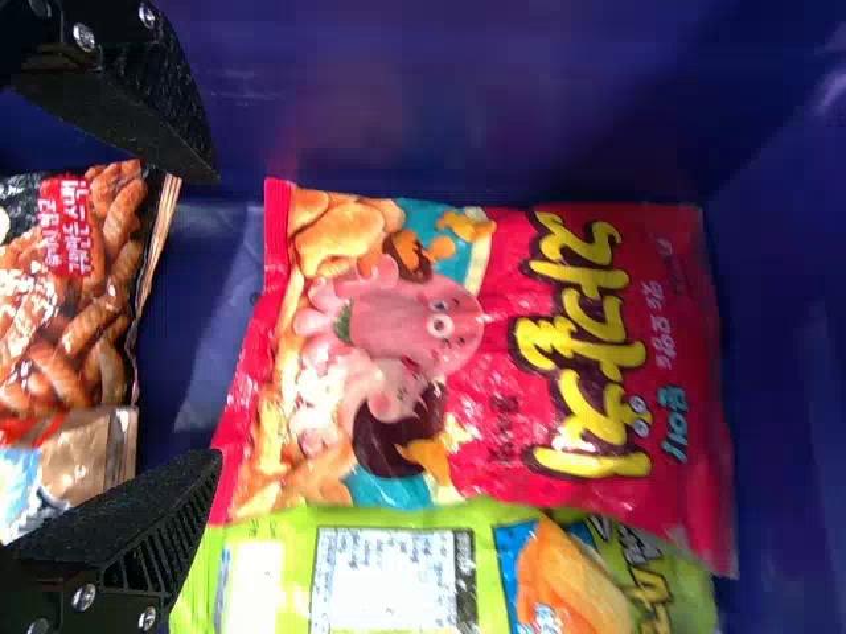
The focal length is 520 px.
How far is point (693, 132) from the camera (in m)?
0.234
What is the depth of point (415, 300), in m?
0.229
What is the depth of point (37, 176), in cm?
25.8
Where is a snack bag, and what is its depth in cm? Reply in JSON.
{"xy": [442, 353], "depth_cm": 21.8}
